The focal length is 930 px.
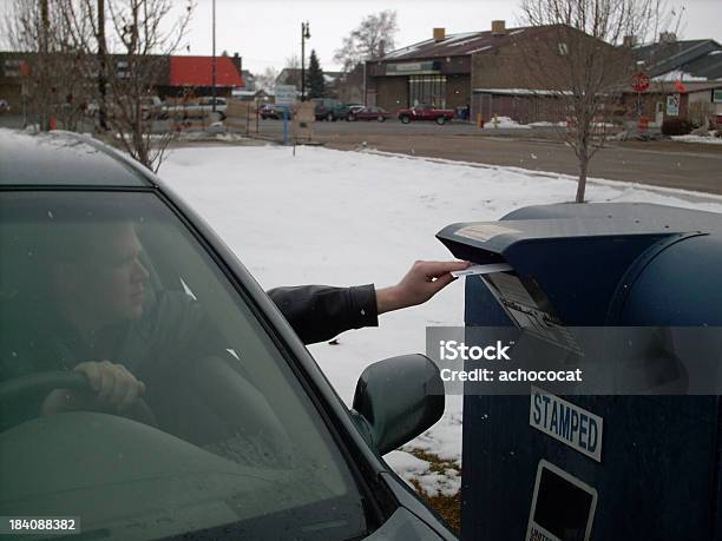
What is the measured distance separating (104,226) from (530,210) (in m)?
1.43

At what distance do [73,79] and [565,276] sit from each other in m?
14.5

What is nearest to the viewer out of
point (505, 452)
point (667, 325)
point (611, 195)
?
point (667, 325)

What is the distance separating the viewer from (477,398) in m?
2.99

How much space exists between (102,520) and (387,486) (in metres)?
0.51

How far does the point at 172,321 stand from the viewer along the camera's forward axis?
2.15 m

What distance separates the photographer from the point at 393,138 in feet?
121

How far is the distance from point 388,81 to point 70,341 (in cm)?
7096

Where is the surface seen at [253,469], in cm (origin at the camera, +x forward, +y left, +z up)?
(174, 20, -37)

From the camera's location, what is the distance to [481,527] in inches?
118

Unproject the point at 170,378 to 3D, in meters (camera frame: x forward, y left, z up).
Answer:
(1.93, 0.40, -0.23)

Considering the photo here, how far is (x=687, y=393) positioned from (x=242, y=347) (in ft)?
3.34

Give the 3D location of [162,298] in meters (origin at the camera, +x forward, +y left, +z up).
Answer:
(2.26, 0.48, -0.07)

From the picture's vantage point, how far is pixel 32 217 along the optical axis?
1923 mm

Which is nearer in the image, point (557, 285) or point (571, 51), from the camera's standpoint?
point (557, 285)

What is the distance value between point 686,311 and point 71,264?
1.35 metres

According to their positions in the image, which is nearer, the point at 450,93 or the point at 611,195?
the point at 611,195

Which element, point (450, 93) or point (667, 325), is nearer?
point (667, 325)

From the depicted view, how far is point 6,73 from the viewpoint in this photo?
1154 inches

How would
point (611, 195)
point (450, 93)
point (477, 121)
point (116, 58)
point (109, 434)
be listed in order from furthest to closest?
1. point (450, 93)
2. point (477, 121)
3. point (611, 195)
4. point (116, 58)
5. point (109, 434)

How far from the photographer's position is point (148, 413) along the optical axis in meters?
1.82

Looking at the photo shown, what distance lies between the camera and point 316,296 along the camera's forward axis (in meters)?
2.88

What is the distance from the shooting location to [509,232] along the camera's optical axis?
237 cm
